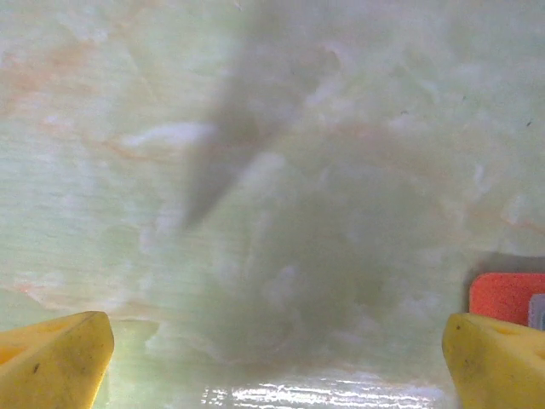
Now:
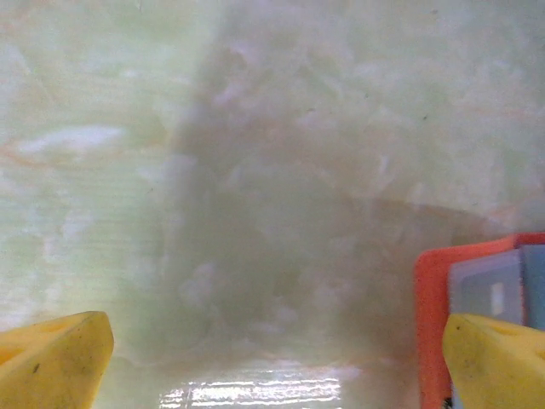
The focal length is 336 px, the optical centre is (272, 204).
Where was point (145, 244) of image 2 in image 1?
[232, 242]
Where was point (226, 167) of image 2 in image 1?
[314, 168]
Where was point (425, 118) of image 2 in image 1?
[528, 124]
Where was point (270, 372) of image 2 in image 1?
[348, 383]
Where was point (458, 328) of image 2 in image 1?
on the gripper
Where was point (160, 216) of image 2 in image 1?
[248, 214]
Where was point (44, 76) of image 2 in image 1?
[148, 73]
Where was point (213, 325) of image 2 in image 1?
[293, 329]
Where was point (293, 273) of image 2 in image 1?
[377, 281]
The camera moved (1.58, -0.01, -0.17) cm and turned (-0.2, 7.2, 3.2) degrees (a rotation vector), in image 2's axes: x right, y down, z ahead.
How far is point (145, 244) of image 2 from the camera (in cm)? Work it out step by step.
Same point in image 1: (232, 242)
Lens distortion: small
Corrected for the turn = (232, 242) rotated by (0.2, -7.2, -3.2) degrees = (191, 245)
Shift in x = 191 - 145 = 46 px
Pixels from centre = 191 - 272 = -81 px
Depth = (focal length * move right - pixels from centre * move ahead) / shift = (336 * 1.58 - (-81) * (-0.17)) / 46 = (530.88 - 13.77) / 46 = 517.11 / 46 = 11.2 cm
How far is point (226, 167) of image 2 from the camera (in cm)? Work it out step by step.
Same point in image 1: (314, 168)
Lens distortion: small
Corrected for the turn = (314, 168) rotated by (0.2, -7.2, -3.2) degrees = (270, 166)
Shift in x = 270 - 226 = 44 px
Pixels from centre = 270 - 272 = -2 px
Depth = (focal length * move right - pixels from centre * move ahead) / shift = (336 * 1.58 - (-2) * (-0.17)) / 44 = (530.88 - 0.34) / 44 = 530.54 / 44 = 12.1 cm
